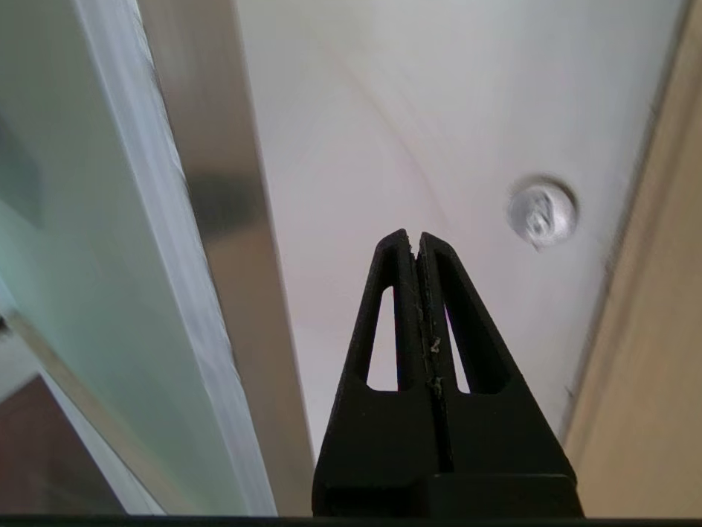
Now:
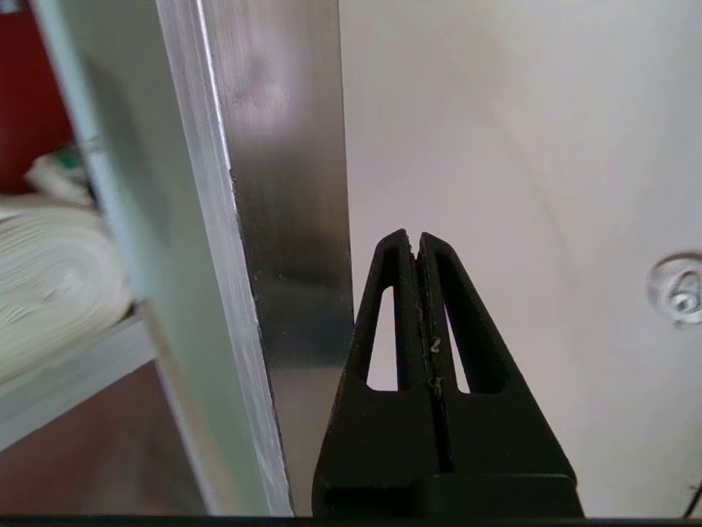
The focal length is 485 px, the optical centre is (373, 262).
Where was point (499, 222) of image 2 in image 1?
[369, 174]
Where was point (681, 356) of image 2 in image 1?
[543, 276]
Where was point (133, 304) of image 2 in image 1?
[1, 318]
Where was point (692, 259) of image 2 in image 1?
[540, 184]
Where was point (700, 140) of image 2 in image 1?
[530, 73]
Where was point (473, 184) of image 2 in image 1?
[339, 139]
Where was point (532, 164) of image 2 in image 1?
[390, 113]
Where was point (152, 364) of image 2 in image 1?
[39, 379]
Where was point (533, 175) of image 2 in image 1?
[393, 123]
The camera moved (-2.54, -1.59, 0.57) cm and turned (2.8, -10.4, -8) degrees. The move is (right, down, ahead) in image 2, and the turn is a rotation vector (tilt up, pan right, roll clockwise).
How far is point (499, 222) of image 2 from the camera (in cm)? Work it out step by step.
Match in image 1: (369, 174)
Lens distortion: small
Corrected for the turn = (369, 174) rotated by (-2.8, 10.4, 8) degrees = (468, 203)
Shift in x = 468 - 499 = -31 px
Pixels from centre = 468 - 373 = 95 px
Depth = (focal length × move right - pixels from centre × move ahead) / shift = (485 × (-2.54) - 95 × 0.57) / (-31) = (-1231.9 - 54.15) / (-31) = -1286.05 / (-31) = 41.5 cm
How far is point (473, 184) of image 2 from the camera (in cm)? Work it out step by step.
Match in image 1: (339, 139)
Lens distortion: small
Corrected for the turn = (339, 139) rotated by (-2.8, 10.4, 8) degrees = (443, 166)
Shift in x = 443 - 473 = -30 px
Pixels from centre = 443 - 373 = 70 px
Depth = (focal length × move right - pixels from centre × move ahead) / shift = (485 × (-2.54) - 70 × 0.57) / (-30) = (-1231.9 - 39.9) / (-30) = -1271.8 / (-30) = 42.4 cm
